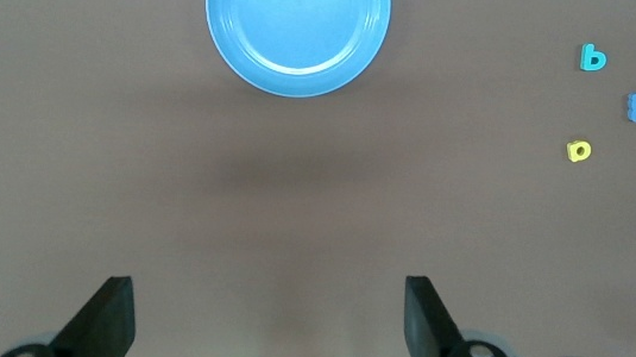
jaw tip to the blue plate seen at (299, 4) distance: 39.0 centimeters
